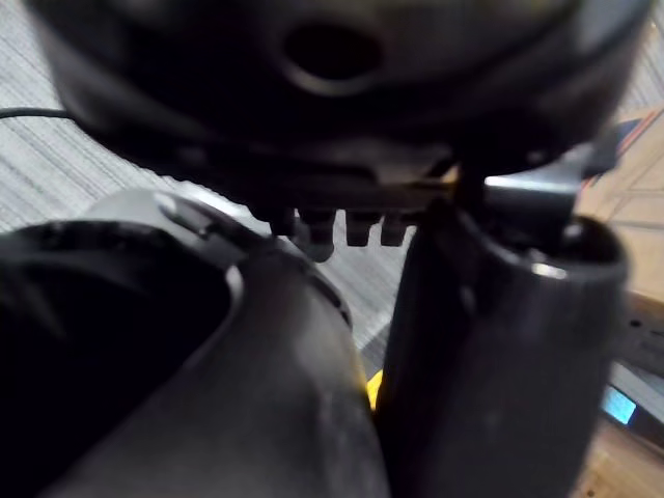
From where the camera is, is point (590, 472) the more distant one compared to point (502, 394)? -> yes
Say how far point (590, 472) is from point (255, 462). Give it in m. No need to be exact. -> 0.49 metres
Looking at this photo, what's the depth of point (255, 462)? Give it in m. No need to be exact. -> 0.05 metres
